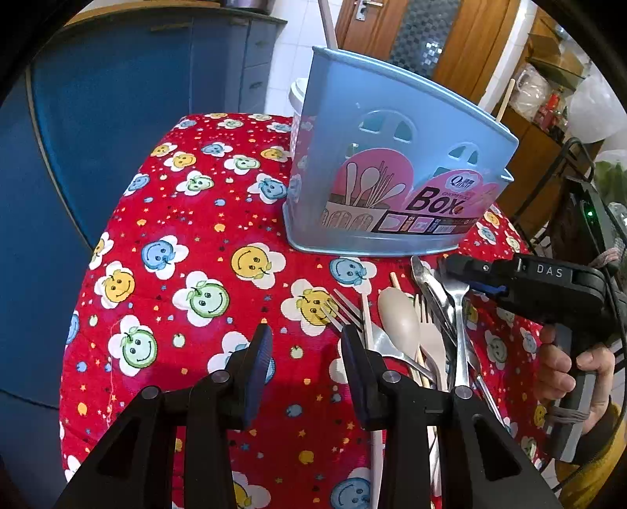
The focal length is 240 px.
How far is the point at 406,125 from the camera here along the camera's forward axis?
104 mm

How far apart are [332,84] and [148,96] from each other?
0.570 meters

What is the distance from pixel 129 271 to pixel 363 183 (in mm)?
177

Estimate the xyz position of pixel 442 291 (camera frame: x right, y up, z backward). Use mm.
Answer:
(113, -21, -182)

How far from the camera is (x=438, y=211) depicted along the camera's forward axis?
0.540 ft

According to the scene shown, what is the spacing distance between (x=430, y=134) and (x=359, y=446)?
18.5cm

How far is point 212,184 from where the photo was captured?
21.5 centimetres

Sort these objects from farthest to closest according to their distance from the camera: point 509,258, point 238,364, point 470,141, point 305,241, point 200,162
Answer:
point 509,258 > point 200,162 > point 305,241 > point 470,141 > point 238,364

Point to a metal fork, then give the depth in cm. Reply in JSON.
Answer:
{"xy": [345, 309], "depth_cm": 16.5}

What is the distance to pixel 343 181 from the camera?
0.134 m

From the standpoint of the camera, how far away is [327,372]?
139mm

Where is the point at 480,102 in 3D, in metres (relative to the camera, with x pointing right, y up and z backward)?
(0.972, 0.933, -0.862)

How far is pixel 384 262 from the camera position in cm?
19.9

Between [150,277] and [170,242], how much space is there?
0.034m

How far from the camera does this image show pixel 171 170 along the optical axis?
8.54 inches

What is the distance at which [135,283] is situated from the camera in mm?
143

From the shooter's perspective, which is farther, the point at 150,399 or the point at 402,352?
the point at 402,352

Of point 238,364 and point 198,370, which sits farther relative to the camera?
point 198,370
